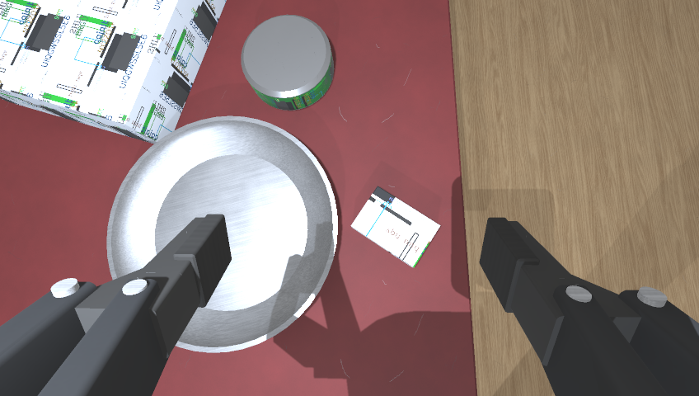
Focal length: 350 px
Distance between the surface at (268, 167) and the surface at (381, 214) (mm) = 118
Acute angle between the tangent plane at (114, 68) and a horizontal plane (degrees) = 0
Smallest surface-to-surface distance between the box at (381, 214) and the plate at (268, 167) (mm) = 13
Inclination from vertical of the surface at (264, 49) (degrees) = 90
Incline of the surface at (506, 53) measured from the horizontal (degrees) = 0
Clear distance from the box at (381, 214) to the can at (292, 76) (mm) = 106
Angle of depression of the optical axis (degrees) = 79
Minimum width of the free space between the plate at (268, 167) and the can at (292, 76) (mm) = 23
